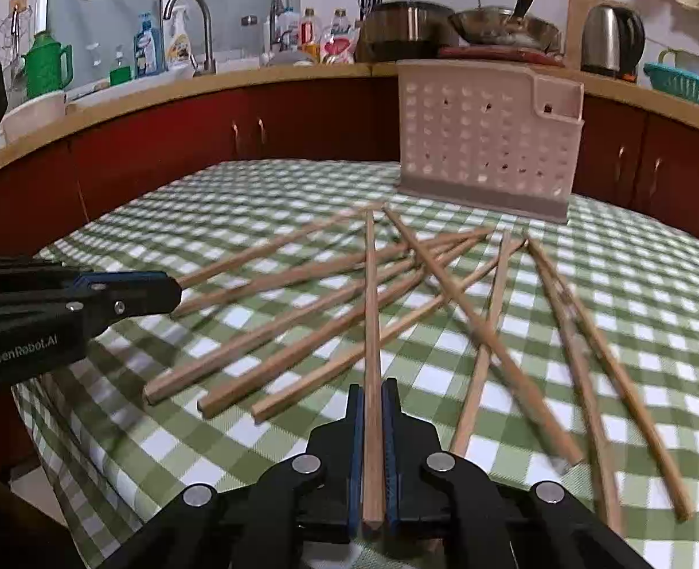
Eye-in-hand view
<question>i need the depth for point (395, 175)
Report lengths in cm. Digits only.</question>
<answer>44.0</answer>
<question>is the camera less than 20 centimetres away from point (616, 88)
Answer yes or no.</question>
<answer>No</answer>
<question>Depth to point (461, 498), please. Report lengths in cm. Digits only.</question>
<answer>5.8</answer>
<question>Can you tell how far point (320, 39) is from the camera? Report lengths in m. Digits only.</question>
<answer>1.067</answer>
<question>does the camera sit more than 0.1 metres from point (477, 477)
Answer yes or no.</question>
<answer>No</answer>
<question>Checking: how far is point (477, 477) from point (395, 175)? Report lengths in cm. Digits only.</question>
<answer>41.9</answer>
